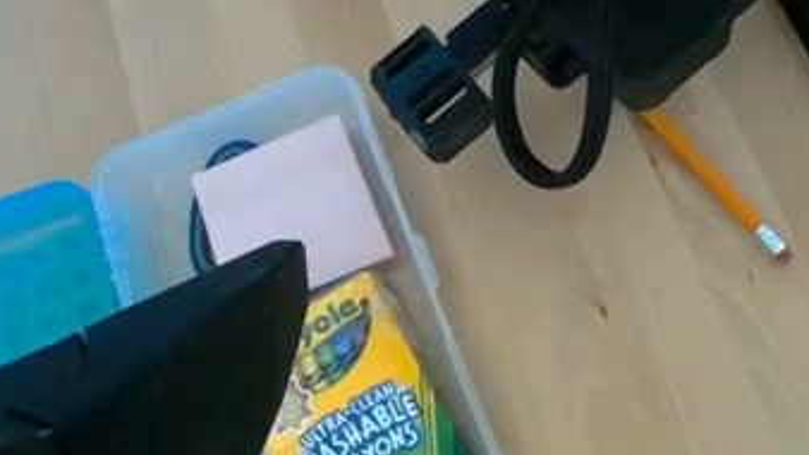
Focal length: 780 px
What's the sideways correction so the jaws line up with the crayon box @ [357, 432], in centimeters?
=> Looks like 7.6 centimetres to the left.
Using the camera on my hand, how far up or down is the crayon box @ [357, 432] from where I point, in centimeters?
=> 16.0 centimetres down in the wrist view.
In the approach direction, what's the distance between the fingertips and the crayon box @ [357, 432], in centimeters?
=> Approx. 16.0 centimetres.
